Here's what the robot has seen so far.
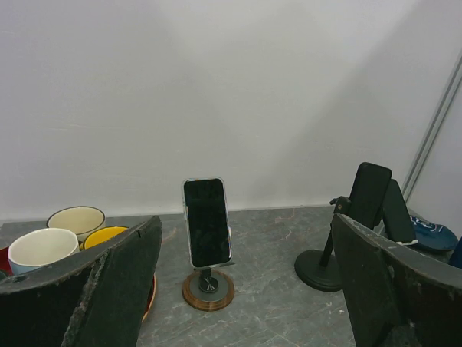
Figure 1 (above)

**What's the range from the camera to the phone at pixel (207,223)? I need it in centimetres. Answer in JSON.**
{"estimate_cm": 50.4}

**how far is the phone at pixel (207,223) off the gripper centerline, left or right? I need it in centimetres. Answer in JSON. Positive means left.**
{"left_cm": 6.9}

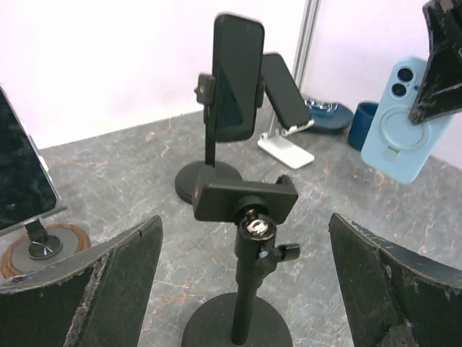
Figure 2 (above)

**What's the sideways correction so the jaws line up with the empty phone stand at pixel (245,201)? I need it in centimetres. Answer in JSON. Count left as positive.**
{"left_cm": 0.1}

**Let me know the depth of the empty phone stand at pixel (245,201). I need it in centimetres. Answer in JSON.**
{"estimate_cm": 20.5}

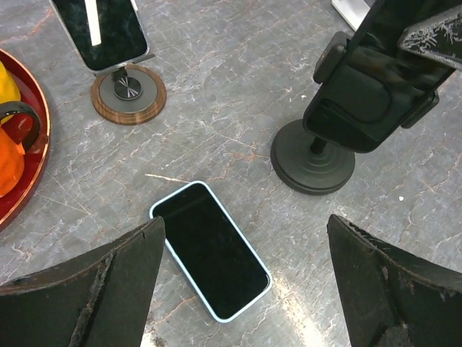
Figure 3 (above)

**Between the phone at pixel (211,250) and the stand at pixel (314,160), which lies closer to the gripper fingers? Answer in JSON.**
{"estimate": "phone"}

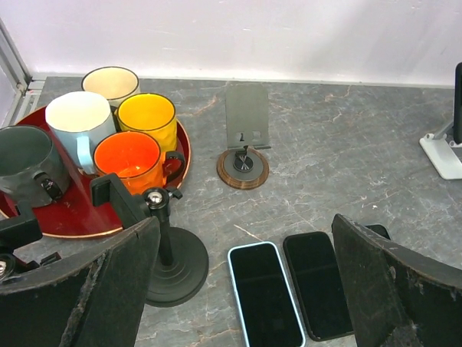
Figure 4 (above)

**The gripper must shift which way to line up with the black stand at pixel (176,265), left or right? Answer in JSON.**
{"estimate": "left"}

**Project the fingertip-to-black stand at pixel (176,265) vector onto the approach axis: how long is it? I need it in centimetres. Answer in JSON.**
{"estimate_cm": 9.6}

